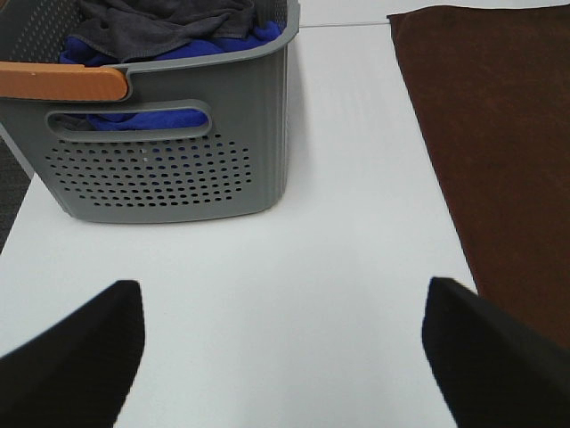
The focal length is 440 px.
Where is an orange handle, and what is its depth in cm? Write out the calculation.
Location: (62, 81)
Edge pixels: (63, 101), (65, 64)
Apparent span = sqrt((65 - 63)^2 + (101 - 64)^2) = 37 px
True span ≈ 2.6 cm
Depth = focal length * true span / apparent span = 440 * 2.6 / 37 = 30.9 cm
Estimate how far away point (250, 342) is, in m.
0.363
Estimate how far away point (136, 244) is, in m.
0.429
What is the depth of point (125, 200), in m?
0.409
